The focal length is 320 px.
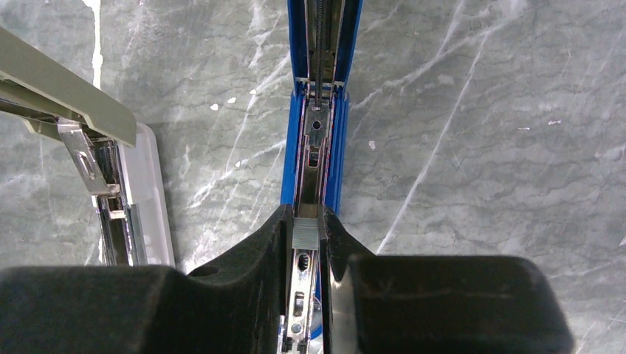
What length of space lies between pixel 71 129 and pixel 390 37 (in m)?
0.163

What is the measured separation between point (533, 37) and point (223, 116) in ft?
0.588

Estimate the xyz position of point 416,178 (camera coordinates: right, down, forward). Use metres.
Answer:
(0.057, 0.002, 0.187)

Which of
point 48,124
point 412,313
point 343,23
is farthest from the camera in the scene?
point 48,124

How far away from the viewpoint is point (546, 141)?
0.182 metres

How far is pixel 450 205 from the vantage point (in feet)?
0.619

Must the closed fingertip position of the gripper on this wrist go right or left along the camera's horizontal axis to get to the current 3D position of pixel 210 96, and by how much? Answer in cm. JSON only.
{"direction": "left", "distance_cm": 5.7}

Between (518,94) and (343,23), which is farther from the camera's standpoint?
(518,94)

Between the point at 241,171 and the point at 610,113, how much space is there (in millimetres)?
213

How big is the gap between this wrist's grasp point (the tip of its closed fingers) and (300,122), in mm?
45

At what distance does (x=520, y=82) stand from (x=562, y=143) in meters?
0.044

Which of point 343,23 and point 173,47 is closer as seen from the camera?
point 343,23

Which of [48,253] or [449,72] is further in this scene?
[48,253]

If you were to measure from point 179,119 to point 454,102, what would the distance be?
0.159 m

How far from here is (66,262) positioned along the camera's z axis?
7.91 inches

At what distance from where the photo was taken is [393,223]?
7.52 inches

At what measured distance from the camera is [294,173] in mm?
162

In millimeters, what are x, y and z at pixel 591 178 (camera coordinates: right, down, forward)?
(159, 2, 185)

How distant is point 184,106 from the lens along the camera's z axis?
18.5cm

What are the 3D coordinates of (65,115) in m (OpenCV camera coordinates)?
(-0.105, -0.025, 0.131)

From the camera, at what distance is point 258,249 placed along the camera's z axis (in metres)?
0.094

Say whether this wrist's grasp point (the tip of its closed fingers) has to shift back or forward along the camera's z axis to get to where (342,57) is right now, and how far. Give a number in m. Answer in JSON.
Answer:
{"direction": "back", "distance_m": 0.022}

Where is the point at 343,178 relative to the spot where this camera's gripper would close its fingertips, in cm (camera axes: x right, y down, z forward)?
(2.0, -1.7, 3.9)

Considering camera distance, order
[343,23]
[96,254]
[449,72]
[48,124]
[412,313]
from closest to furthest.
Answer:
[412,313] < [343,23] < [48,124] < [449,72] < [96,254]

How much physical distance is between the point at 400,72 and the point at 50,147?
21.2 cm

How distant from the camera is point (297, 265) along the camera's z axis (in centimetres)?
16.7

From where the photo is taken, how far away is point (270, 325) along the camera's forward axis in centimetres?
8.1
